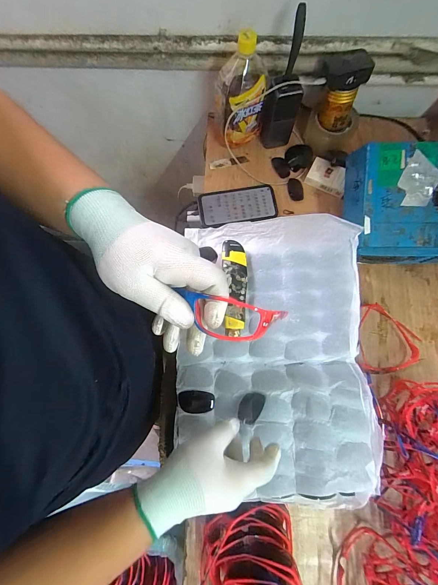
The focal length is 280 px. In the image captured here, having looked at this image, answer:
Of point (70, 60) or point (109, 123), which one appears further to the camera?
point (109, 123)

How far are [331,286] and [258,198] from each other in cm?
27.1

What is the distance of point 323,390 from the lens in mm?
414

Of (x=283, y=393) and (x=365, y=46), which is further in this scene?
(x=365, y=46)

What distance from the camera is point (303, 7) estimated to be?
47.9cm

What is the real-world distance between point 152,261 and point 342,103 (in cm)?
57.3

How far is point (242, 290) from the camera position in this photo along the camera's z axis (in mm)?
443

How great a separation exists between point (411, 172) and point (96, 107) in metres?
0.69

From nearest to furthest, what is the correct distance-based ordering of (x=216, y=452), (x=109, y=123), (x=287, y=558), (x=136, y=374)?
(x=216, y=452), (x=287, y=558), (x=136, y=374), (x=109, y=123)

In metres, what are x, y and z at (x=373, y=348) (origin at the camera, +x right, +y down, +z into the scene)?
(0.301, 0.112, 0.552)

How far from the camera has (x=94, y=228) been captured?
9.18 inches

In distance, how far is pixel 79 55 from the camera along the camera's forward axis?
1.846 ft

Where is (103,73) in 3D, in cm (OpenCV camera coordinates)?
(-23.8, -44.3, 59.3)

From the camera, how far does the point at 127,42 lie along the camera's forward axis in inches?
21.14

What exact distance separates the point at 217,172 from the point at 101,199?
0.46 meters

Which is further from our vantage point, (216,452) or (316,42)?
(316,42)

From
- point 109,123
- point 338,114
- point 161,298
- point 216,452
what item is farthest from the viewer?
point 109,123

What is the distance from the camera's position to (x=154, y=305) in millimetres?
228

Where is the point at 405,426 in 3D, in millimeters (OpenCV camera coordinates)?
(291, 210, 436)

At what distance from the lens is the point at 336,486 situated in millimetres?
374

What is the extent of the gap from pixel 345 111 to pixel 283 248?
0.34 meters

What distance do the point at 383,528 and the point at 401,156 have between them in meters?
0.63

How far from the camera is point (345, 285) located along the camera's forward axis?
0.46 meters
